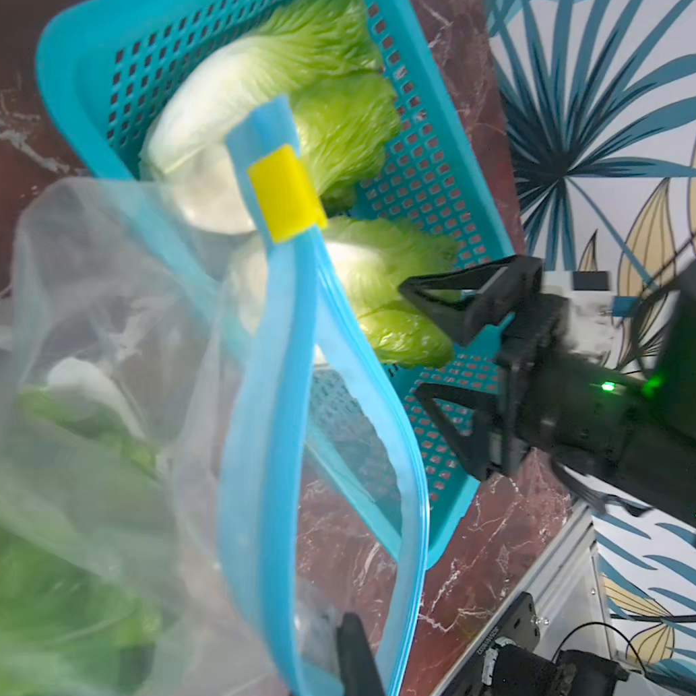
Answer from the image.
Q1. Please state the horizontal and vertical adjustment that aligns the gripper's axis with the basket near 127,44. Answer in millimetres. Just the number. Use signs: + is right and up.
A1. [-97, 122]

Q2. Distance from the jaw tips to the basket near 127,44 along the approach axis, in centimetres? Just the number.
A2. 19.3

